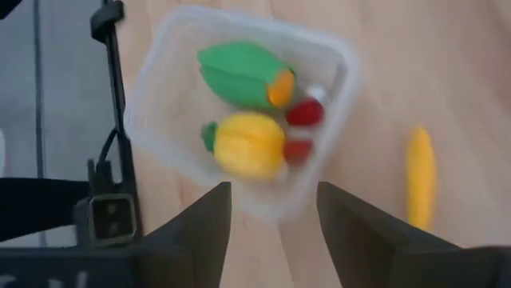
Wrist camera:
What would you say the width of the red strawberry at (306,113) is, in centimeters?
1.9 centimeters
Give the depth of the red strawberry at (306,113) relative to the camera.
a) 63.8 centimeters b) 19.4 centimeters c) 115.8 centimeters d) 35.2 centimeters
b) 19.4 centimeters
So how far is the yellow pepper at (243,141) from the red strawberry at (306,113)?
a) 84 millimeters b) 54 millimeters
b) 54 millimeters
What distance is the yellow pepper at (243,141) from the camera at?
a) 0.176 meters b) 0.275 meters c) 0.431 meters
a) 0.176 meters
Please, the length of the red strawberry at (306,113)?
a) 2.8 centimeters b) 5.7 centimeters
a) 2.8 centimeters
